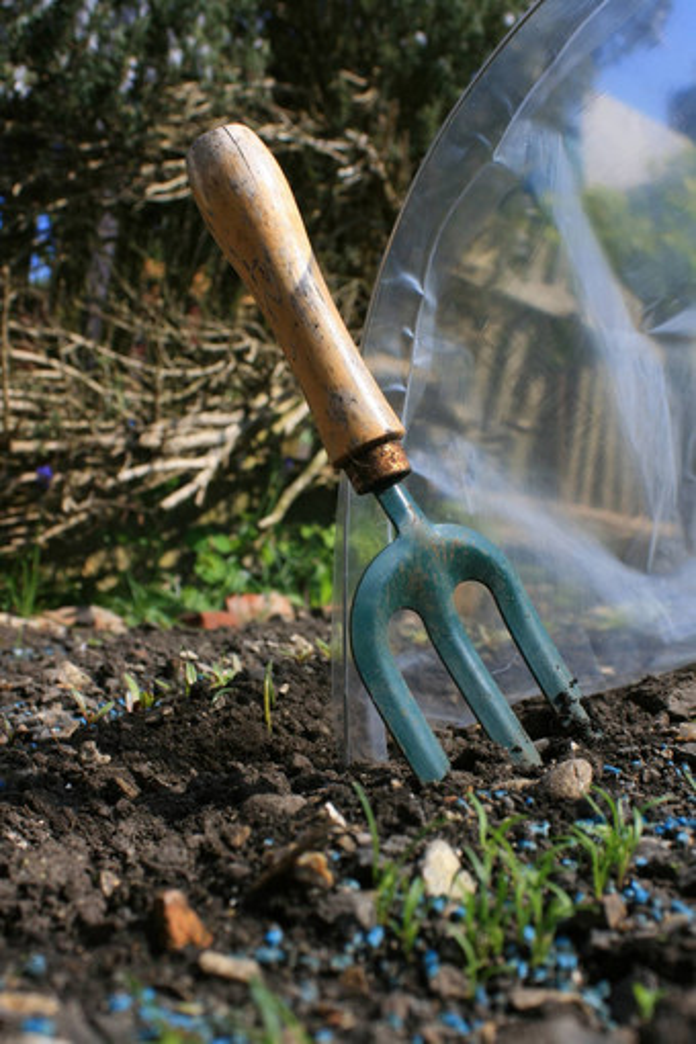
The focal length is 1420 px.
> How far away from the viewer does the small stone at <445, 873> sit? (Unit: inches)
About 15.6 inches
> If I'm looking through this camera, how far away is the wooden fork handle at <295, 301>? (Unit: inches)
About 19.5 inches
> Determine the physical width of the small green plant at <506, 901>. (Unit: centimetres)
About 2.9 centimetres
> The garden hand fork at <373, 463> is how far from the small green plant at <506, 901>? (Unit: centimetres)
About 16.2 centimetres
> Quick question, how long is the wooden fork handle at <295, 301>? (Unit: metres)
About 0.137 metres
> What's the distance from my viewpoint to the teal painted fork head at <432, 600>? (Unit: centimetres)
About 50.1 centimetres
